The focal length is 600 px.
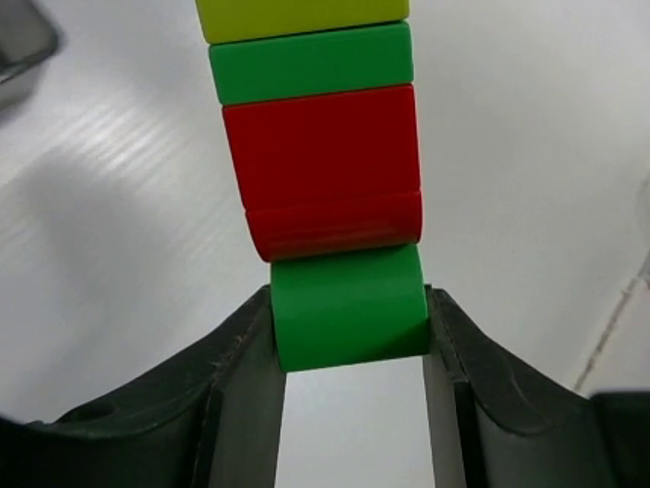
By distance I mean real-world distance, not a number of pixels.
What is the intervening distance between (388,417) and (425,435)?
0.097 ft

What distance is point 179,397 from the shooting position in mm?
83

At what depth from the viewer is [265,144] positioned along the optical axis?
11.3 centimetres

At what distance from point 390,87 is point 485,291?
0.29m

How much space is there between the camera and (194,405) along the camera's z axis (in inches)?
3.11

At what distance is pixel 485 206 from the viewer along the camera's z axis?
1.260 ft

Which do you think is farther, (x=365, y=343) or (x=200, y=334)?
(x=200, y=334)

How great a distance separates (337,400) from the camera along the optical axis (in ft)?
1.08

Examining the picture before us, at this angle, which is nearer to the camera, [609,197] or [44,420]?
[44,420]

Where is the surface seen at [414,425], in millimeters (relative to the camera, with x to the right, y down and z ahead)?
(53, 107, 350)

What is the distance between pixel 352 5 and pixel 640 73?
46.5 centimetres

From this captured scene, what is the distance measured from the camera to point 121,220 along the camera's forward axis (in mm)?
280

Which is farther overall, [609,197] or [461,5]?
[609,197]

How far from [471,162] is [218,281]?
183 mm

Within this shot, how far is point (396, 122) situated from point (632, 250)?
16.44 inches

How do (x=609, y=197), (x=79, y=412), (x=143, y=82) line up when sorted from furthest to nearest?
(x=609, y=197)
(x=143, y=82)
(x=79, y=412)

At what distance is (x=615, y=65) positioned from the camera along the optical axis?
0.46 metres

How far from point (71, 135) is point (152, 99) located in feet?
0.13

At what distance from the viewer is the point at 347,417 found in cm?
33.0

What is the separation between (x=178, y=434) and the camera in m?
0.07

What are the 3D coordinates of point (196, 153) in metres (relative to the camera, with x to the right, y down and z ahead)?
(-0.063, -0.044, 0.298)

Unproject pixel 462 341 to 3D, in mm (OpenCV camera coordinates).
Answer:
(24, 17, 102)

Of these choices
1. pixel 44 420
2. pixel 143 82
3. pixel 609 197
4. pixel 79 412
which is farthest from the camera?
pixel 609 197
